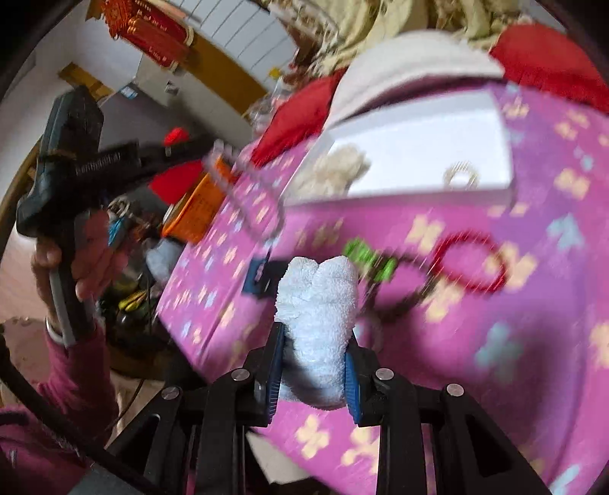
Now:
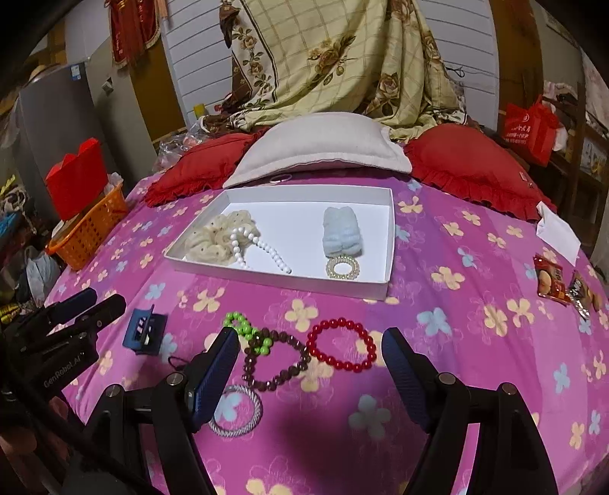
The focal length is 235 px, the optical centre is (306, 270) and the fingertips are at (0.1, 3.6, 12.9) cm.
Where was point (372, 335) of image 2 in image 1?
[502, 249]
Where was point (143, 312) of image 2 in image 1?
[260, 261]
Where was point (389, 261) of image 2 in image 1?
[509, 166]
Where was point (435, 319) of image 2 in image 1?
[567, 228]
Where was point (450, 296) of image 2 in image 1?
[578, 203]
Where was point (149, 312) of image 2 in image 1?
[265, 260]
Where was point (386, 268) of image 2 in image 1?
[507, 172]
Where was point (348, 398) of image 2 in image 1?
[480, 326]
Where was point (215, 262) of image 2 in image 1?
[331, 197]
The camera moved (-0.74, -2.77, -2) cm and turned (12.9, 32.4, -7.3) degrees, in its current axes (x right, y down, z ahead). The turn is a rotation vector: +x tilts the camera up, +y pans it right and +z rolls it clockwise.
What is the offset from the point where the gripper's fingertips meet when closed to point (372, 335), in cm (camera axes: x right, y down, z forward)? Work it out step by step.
Match in image 1: (502, 249)
Lens distortion: too large to triangulate
Depth by eye ≈ 22.8 cm
Right of the camera ≈ 6.7 cm
Down from the camera ≈ 6.6 cm
From the fingertips = (right, down, depth) − fingertips = (6.7, 6.6, 22.8) − (0.1, 3.6, 12.9) = (6.6, 3.0, 9.9) cm
Between the fingers? no
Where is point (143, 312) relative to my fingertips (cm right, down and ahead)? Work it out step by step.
Match in image 1: (260, 261)
Lens distortion: too large to triangulate
Depth by eye ≈ 26.4 cm
Right of the camera ≈ -22.6 cm
Down from the camera ≈ 5.8 cm
From the fingertips = (right, down, depth) − fingertips = (-22.6, 5.8, 26.4) − (0.1, 3.6, 12.9) = (-22.7, 2.2, 13.5) cm
Between the fingers? no
